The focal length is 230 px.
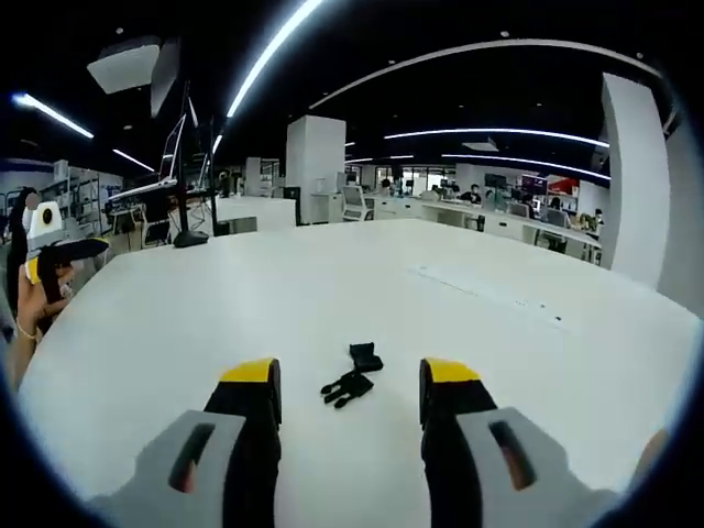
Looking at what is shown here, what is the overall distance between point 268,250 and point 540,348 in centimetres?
47.2

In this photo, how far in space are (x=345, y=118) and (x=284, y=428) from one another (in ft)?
18.49

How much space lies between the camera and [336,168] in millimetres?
4844

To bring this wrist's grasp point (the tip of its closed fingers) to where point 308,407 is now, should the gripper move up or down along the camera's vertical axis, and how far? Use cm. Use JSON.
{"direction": "down", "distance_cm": 3.3}

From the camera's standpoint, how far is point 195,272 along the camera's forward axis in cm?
32.1

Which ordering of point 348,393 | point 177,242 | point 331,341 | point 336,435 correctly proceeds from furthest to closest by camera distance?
point 177,242, point 331,341, point 348,393, point 336,435

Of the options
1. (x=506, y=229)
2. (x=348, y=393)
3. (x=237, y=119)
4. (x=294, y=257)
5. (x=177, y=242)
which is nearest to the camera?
(x=348, y=393)

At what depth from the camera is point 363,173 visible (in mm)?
5581

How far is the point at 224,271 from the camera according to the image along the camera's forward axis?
33.2cm

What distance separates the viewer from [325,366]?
0.16 metres

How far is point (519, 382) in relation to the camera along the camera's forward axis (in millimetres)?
123

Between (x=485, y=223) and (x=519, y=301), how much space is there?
81.27 inches

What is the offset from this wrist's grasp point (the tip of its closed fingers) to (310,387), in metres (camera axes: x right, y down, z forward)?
(-0.038, 0.028, 0.008)

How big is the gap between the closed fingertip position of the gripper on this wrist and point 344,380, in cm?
3.1

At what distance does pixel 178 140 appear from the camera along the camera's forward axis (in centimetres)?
53.9

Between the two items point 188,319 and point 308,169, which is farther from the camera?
point 308,169

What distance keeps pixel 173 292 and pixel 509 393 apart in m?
0.39

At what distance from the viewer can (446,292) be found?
28.2 cm

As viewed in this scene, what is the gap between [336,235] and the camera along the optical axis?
1.960 feet

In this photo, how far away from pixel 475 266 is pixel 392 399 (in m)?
0.34

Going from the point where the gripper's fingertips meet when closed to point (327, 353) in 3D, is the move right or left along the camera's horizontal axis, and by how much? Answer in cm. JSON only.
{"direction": "left", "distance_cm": 3.0}

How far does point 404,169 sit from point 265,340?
5639 millimetres

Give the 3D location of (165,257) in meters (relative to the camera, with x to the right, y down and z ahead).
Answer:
(-0.405, -0.009, 0.388)

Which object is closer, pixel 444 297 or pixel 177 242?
pixel 444 297

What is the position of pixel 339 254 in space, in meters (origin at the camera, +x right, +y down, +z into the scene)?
(-0.022, -0.014, 0.433)

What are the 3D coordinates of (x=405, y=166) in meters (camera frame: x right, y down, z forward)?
(1.310, -2.307, 5.164)

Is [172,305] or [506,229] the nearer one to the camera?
[172,305]
